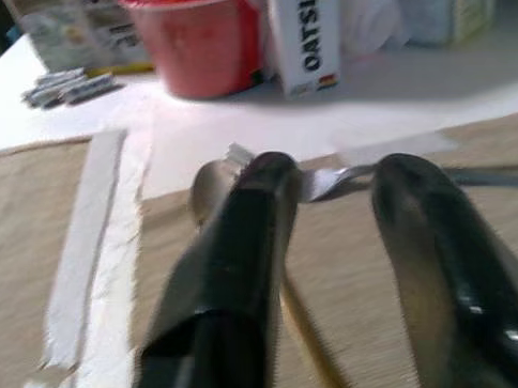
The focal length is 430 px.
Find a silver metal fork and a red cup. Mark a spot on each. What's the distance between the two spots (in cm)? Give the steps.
Silver metal fork: at (320, 183), depth ≈ 24.3 cm
Red cup: at (198, 28), depth ≈ 30.7 cm
Gap in the image plane ≈ 13.5 cm
Depth gap = 30.7 - 24.3 = 6.4 cm
Straight-line distance = √(gap in the image plane² + depth gap²) = √(13.5² + 6.4²) = 14.9 cm
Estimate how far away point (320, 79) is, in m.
0.329
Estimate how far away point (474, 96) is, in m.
0.301
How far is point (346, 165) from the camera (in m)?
0.254
